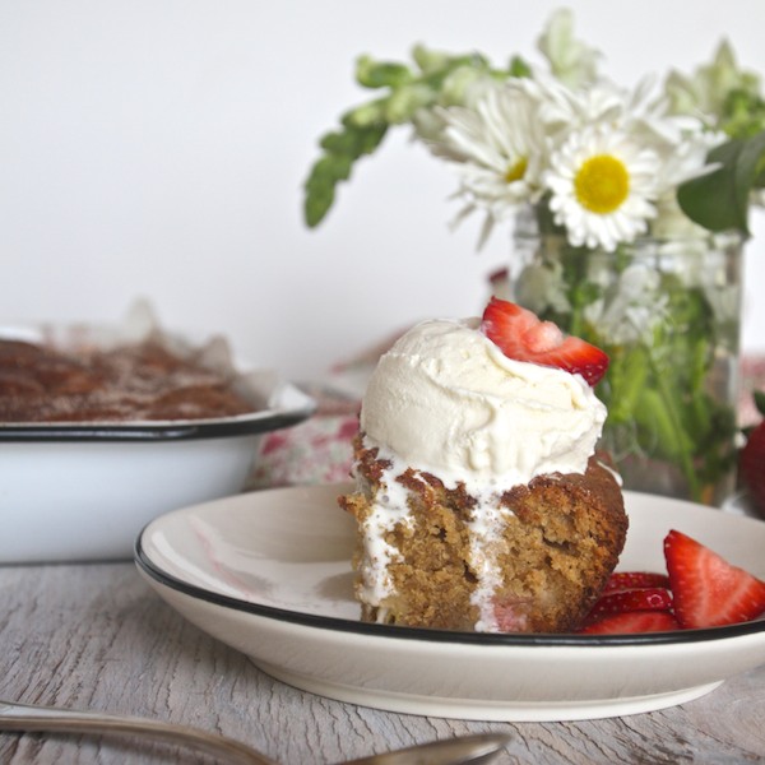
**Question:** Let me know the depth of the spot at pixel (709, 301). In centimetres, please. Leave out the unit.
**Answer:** 61.4

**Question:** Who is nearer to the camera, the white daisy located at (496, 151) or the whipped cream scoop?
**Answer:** whipped cream scoop

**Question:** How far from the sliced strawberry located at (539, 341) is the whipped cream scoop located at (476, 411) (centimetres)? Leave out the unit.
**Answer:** 3.1

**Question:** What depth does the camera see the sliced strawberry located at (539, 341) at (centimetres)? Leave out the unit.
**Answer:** 50.5

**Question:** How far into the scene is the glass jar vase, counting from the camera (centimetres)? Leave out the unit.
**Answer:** 60.6

